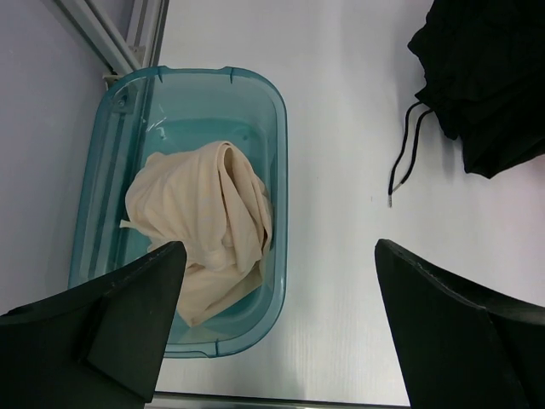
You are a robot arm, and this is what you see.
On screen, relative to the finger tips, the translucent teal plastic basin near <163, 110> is higher.
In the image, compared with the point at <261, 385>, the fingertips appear higher.
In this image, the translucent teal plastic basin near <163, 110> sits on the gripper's left.
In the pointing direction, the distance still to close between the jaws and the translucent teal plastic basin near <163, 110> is 37cm.
